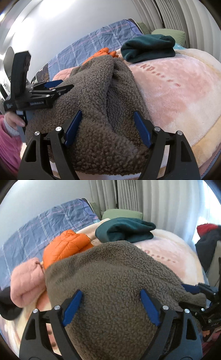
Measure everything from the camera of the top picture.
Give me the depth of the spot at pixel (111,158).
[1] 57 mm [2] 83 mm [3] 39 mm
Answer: 1
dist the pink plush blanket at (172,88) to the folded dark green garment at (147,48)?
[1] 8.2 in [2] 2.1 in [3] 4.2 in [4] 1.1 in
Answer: 1
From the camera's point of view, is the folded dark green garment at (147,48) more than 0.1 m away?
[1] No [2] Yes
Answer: 2
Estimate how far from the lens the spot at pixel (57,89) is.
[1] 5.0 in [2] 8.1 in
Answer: 1
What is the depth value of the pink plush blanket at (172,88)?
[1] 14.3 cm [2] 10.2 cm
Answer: 1
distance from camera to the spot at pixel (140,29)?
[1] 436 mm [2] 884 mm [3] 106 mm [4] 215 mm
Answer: 2
